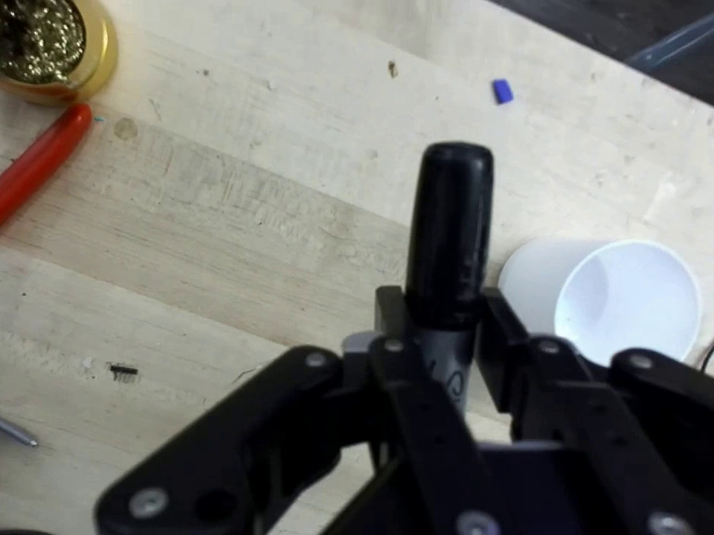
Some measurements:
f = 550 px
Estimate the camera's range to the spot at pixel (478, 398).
34.6 centimeters
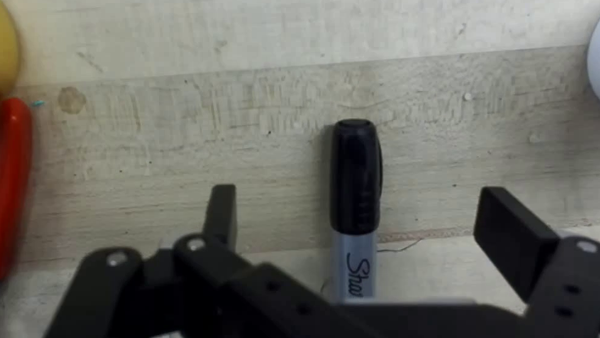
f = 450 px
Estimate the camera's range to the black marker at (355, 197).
20.0 centimeters
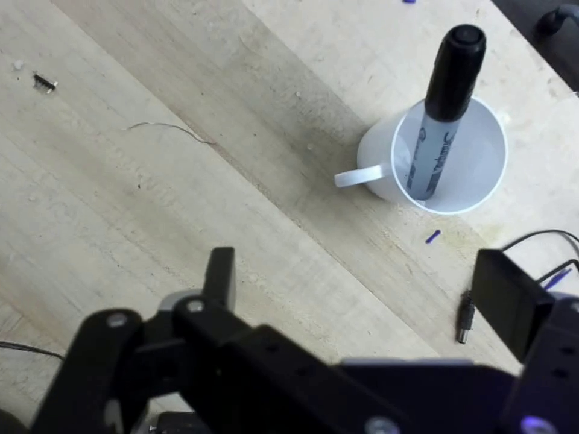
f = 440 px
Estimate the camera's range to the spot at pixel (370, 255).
35.2 centimeters
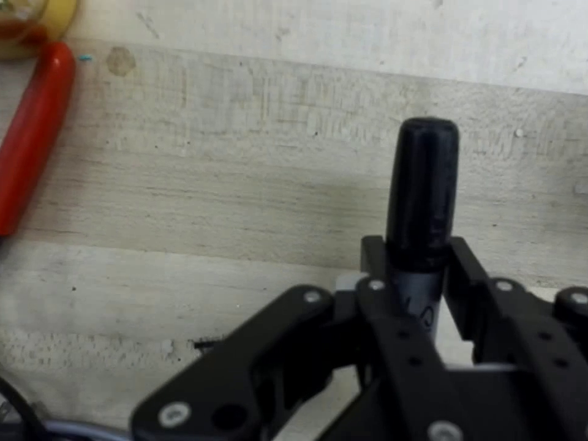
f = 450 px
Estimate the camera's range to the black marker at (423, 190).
14.4 centimeters
